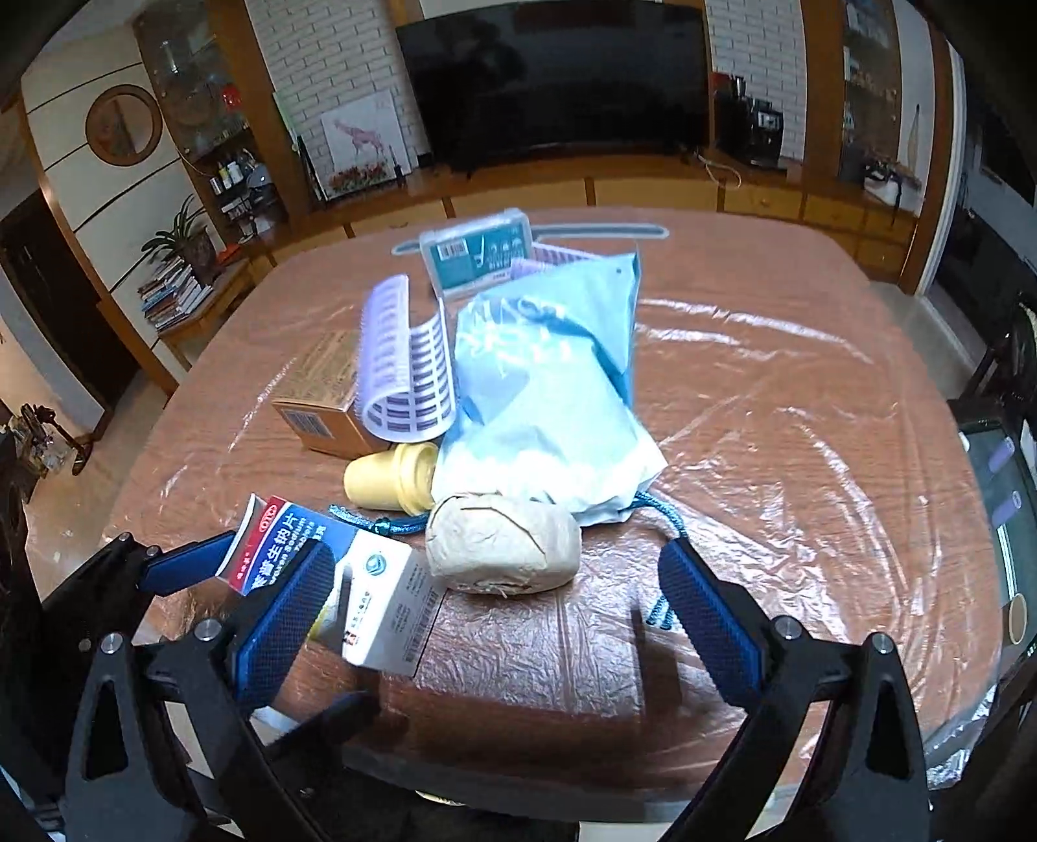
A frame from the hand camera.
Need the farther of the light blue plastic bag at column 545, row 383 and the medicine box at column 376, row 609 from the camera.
The light blue plastic bag
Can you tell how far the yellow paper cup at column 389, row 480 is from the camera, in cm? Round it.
17 centimeters
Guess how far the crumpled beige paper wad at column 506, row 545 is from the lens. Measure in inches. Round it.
5 inches
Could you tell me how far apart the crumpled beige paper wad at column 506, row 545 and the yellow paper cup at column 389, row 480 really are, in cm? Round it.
7 centimeters
